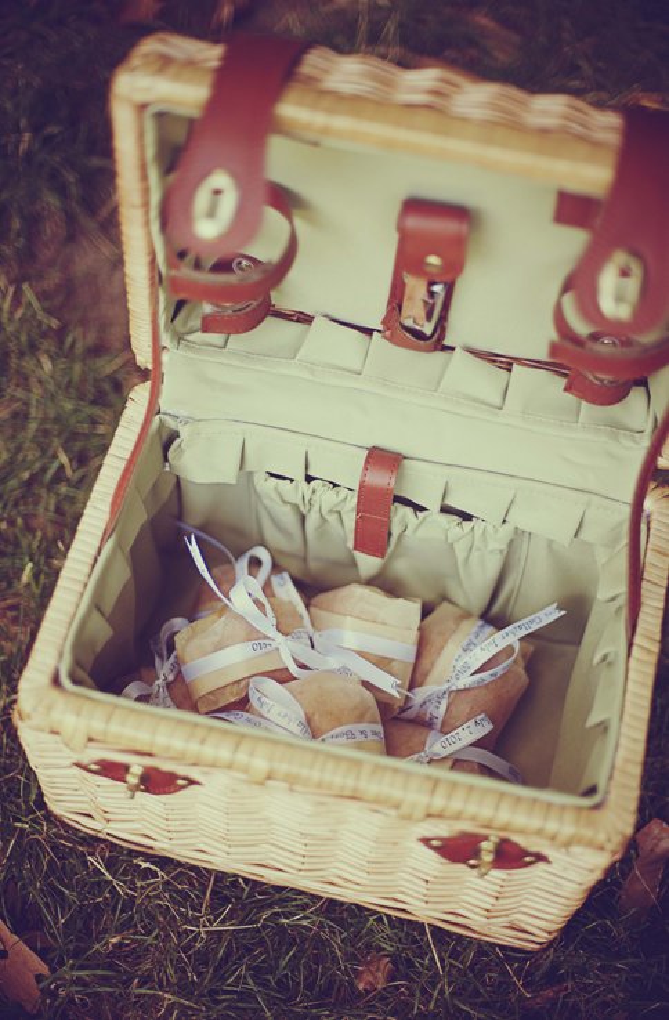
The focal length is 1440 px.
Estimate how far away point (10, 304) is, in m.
1.056
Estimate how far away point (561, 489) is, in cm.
79.2
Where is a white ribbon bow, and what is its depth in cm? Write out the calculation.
Position in the image: (299, 641)
Opposite edges: (188, 550), (398, 683)
Span in pixels = √((398 − 188)² + (683 − 550)²) = 249 px
Actual span ≈ 14.0 cm
Distance from the camera = focal length × actual span / span in pixels = 1440 × 14.0 / 249 = 81.0 cm
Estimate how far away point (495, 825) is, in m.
0.659
